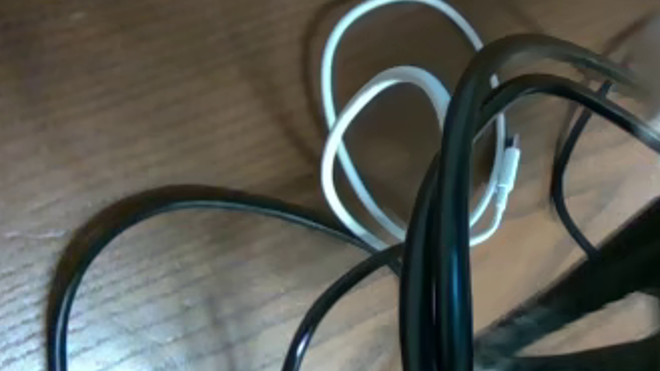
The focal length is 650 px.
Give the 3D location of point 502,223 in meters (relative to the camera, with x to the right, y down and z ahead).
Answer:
(0.072, 0.016, 0.263)

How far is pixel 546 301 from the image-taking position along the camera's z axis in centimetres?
17.1

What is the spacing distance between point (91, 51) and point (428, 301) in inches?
5.71

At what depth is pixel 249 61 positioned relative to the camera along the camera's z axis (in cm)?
21.7

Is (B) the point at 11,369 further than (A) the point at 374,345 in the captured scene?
No

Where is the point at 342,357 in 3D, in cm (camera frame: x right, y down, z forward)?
(0.5, 6.3, 23.6)

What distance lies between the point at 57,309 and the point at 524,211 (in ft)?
0.573

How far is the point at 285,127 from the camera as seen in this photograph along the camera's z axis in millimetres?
223

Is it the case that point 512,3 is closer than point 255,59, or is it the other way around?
point 255,59

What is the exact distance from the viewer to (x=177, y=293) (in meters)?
0.211

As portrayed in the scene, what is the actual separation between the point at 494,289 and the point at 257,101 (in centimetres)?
12.3

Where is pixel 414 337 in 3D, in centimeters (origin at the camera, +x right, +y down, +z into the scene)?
(1.2, 2.1, 8.9)

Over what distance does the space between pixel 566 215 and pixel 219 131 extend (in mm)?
154

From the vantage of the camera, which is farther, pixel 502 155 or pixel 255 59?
pixel 502 155

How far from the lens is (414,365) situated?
0.288 feet

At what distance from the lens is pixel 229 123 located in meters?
0.215

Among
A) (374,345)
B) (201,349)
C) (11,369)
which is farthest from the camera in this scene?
(374,345)

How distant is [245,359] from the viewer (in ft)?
0.725

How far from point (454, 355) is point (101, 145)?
0.144 metres

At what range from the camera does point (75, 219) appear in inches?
7.82

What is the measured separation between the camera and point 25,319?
0.194 meters

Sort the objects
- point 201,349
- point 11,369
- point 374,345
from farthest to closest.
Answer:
point 374,345
point 201,349
point 11,369

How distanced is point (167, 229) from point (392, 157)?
8.1 centimetres
